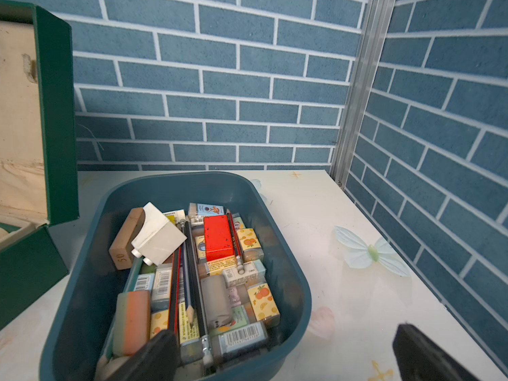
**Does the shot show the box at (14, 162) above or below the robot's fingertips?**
above

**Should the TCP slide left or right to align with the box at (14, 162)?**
left

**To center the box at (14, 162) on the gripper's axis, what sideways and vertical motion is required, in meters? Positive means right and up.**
[-0.272, 0.022]

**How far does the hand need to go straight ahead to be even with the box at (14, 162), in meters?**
0.161

